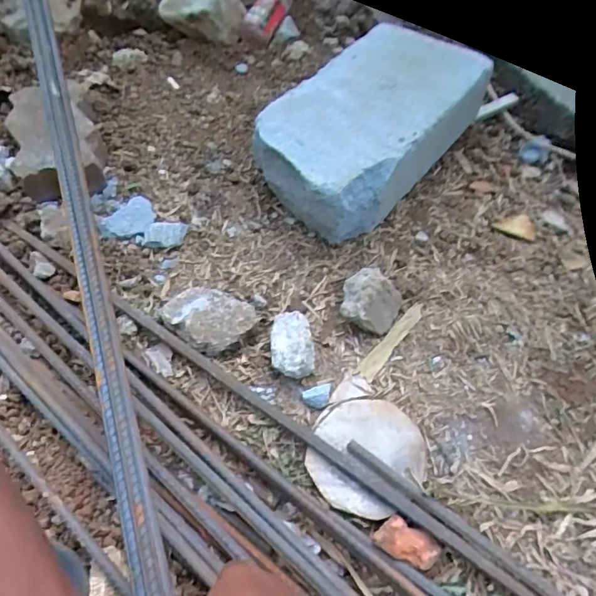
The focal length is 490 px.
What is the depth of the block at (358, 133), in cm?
68.2
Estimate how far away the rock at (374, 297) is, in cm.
55.4
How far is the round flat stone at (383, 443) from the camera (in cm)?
46.5
